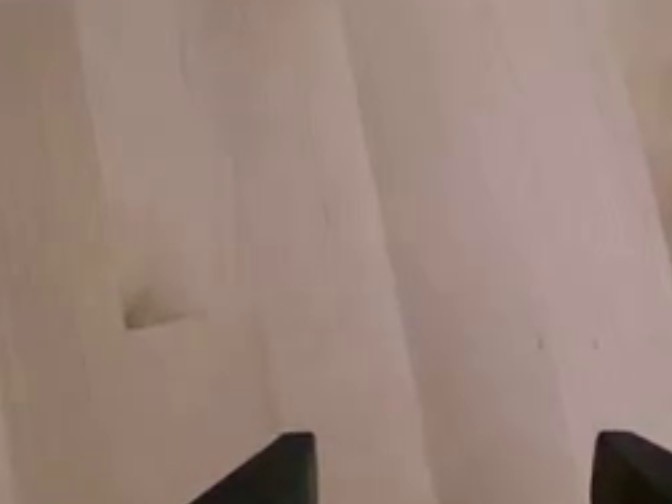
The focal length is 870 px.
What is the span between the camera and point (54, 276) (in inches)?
12.18

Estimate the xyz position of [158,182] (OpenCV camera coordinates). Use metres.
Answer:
(-0.062, -0.024, 0.313)

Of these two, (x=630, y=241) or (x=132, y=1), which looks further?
(x=132, y=1)

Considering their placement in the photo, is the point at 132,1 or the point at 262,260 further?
the point at 132,1

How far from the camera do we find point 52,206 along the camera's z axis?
12.40 inches

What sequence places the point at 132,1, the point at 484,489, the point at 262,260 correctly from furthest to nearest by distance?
the point at 132,1 → the point at 262,260 → the point at 484,489

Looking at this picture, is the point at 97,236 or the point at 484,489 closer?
the point at 484,489

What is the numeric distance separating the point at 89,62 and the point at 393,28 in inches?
4.31

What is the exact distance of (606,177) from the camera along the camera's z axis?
29.9cm

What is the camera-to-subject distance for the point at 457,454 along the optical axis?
0.931ft

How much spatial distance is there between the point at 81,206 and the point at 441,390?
0.14m

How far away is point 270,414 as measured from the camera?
29.2cm

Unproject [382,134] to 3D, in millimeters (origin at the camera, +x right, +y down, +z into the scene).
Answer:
(17, -40, 309)

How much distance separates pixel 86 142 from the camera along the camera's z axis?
319 millimetres

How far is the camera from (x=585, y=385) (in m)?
0.28

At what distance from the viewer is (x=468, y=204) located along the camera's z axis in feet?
0.99

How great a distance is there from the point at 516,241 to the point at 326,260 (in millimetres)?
65

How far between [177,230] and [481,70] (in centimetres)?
12.0

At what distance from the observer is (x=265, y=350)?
29.7cm

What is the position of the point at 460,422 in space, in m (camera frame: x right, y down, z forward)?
(0.042, 0.057, 0.286)

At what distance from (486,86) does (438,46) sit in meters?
0.02

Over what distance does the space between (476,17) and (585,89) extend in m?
0.05

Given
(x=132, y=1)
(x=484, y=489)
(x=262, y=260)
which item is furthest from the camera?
(x=132, y=1)
